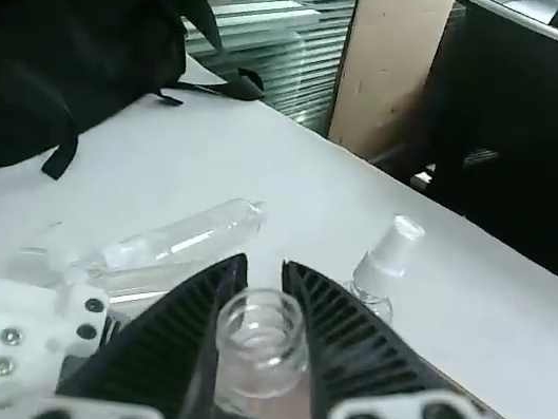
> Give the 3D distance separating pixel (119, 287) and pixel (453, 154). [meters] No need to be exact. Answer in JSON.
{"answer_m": 0.47}
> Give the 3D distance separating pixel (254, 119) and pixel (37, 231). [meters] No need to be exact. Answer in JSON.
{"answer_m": 0.31}
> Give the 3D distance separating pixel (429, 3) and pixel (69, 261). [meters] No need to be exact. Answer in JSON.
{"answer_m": 1.15}
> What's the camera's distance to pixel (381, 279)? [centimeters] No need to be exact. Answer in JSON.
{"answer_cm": 25}
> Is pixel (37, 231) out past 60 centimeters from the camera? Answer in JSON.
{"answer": false}
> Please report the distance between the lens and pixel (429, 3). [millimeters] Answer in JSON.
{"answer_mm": 1217}
